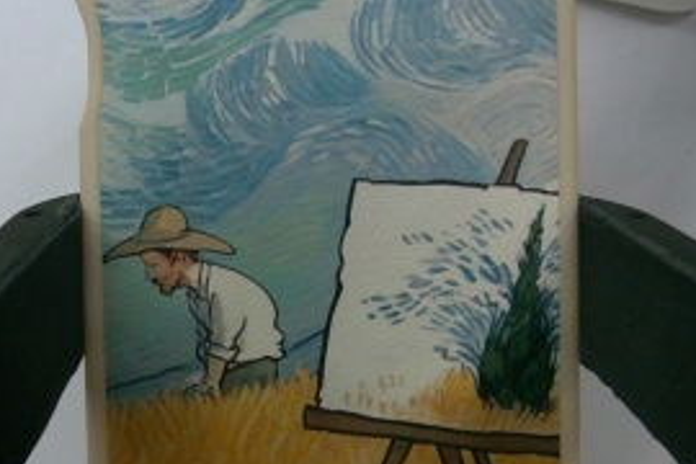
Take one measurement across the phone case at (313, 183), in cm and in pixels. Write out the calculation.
True size ≈ 7.9 cm
Edges: (83, 183), (576, 183)
Apparent size = 576 - 83 = 493 px
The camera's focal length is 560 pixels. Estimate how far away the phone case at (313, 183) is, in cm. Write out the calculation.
Depth = focal length × true size / apparent size = 560 × 7.9 / 493 = 9.0 cm
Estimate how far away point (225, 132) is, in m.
0.089
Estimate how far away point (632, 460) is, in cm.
15.3
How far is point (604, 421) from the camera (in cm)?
16.0
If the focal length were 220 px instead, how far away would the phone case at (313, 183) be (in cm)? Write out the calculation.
Depth = focal length × true size / apparent size = 220 × 7.9 / 493 = 3.5 cm
